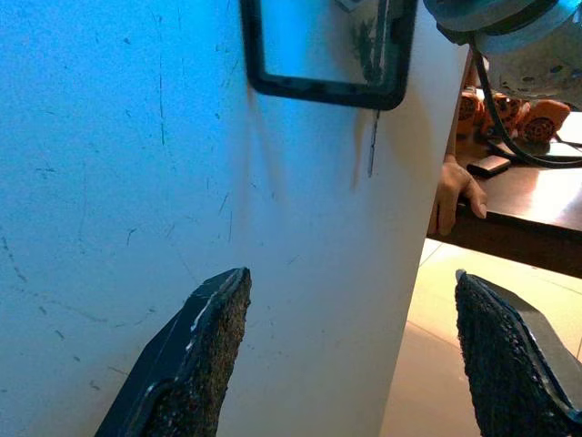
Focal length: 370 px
please estimate depth for the surface at <85, 374>
(in mm) -> Approximately 121 mm.
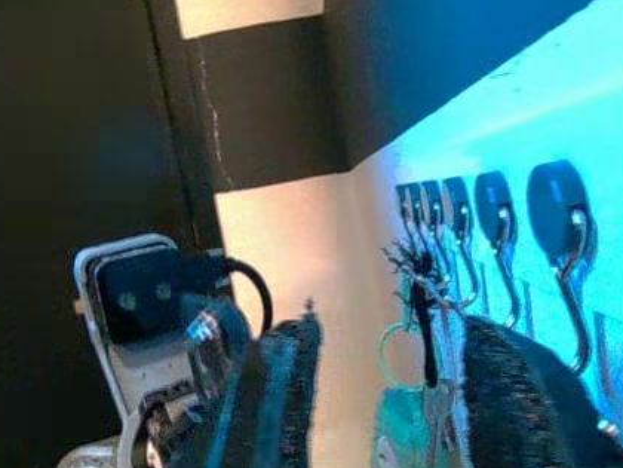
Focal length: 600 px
please estimate depth for the surface at <254, 442>
(in mm) -> Approximately 74 mm.
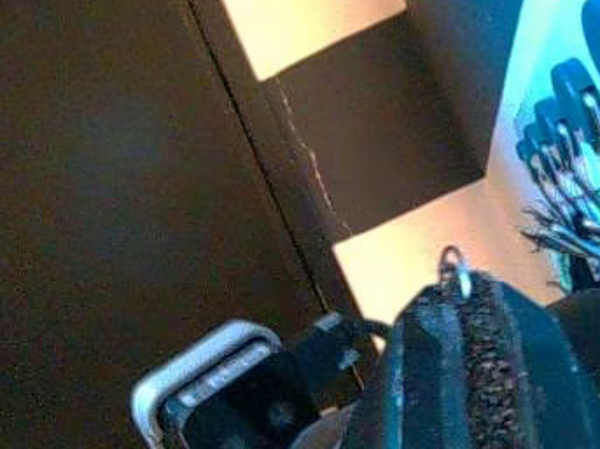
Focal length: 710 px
please estimate depth for the surface at <565, 173>
(in mm) -> Approximately 245 mm.
